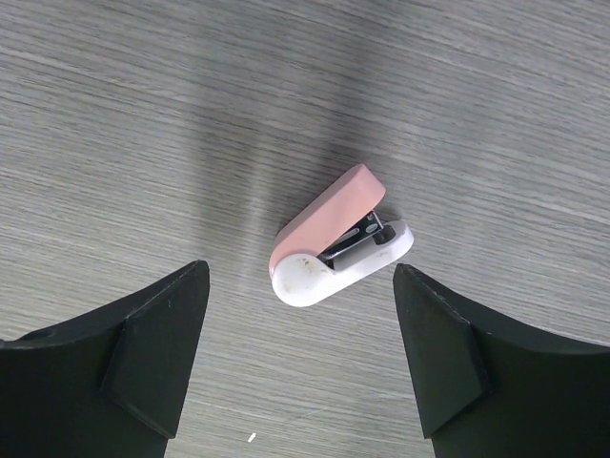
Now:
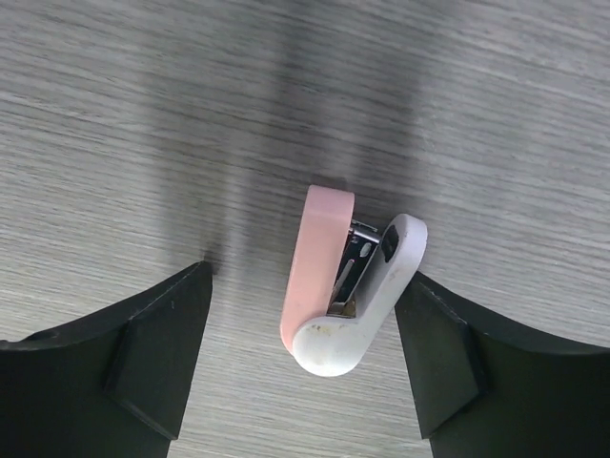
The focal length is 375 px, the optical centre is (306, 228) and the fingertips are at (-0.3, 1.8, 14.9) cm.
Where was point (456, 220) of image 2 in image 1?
[412, 176]
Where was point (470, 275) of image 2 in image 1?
[427, 225]
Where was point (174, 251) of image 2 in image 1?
[185, 199]
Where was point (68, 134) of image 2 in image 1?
[107, 97]
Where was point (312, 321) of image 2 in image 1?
[304, 255]
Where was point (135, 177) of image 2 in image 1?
[158, 134]
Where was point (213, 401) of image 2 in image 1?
[208, 347]
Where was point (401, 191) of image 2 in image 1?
[368, 150]
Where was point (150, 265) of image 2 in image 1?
[162, 212]
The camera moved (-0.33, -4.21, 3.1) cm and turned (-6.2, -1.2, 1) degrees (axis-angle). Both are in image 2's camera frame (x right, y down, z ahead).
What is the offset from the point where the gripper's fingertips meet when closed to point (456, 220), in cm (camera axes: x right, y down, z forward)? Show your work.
Match in image 1: (412, 176)
Lens distortion: small
Without the rotation = (412, 176) rotated by (6.2, 1.2, -1) degrees = (422, 131)
Shift in y = 131 - 220 = -89 px
Pixels from centre = 131 - 228 = -97 px
Depth = (focal length · move down - pixels from centre · move ahead) / shift = (375 · (-4.21) - (-97) · 3.1) / (-89) = (-1578.75 - (-300.7)) / (-89) = -1278.05 / (-89) = 14.4 cm
Right of the camera = (x - centre x) · depth / focal length = (456 - 306) · 14.4 / 375 = 5.8 cm
Down from the camera = (y - centre y) · depth / focal length = (220 - 228) · 14.4 / 375 = -0.3 cm
Offset = (right, down, depth) - fingertips = (5.8, -0.3, 14.4) - (-0.3, 1.8, 14.9) = (6.1, -2.1, -0.5) cm
Between the fingers? no
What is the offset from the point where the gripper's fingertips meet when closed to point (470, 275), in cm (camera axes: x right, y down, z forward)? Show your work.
Match in image 1: (427, 225)
Lens distortion: small
Without the rotation = (427, 225) rotated by (6.2, 1.2, -1) degrees = (436, 182)
Shift in y = 182 - 275 = -93 px
Pixels from centre = 182 - 228 = -46 px
Depth = (focal length · move down - pixels from centre · move ahead) / shift = (375 · (-4.21) - (-46) · 3.1) / (-93) = (-1578.75 - (-142.6)) / (-93) = -1436.15 / (-93) = 15.4 cm
Right of the camera = (x - centre x) · depth / focal length = (470 - 306) · 15.4 / 375 = 6.7 cm
Down from the camera = (y - centre y) · depth / focal length = (275 - 228) · 15.4 / 375 = 1.9 cm
Offset = (right, down, depth) - fingertips = (6.7, 1.9, 15.4) - (-0.3, 1.8, 14.9) = (7.0, 0.1, 0.5) cm
Between the fingers? no
